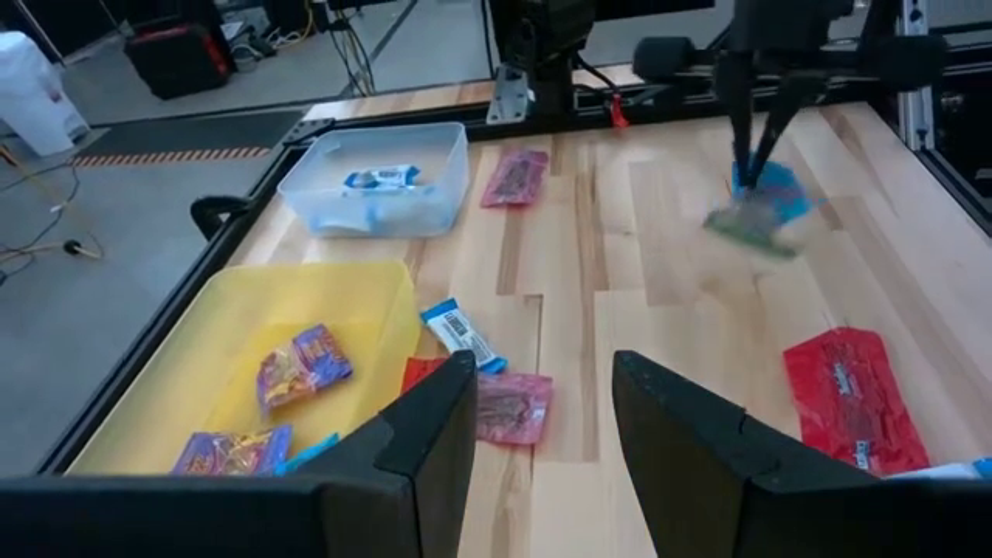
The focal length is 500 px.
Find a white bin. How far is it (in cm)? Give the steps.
Position in the image: (338, 210)
Endpoints: (279, 190), (468, 177)
Size in the image = √((468 - 279)² + (190 - 177)²) = 189 px
True size ≈ 19.9 cm
Distance = focal length × true size / size in the image = 500 × 19.9 / 189 = 52.6 cm
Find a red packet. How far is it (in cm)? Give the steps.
Position in the image: (856, 423)
Endpoints: (802, 429), (898, 391)
Size in the image = √((898 - 802)² + (429 - 391)²) = 103 px
True size ≈ 6.8 cm
Distance = focal length × true size / size in the image = 500 × 6.8 / 103 = 33.0 cm
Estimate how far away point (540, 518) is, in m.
0.31
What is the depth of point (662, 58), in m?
0.37
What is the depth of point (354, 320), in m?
0.45
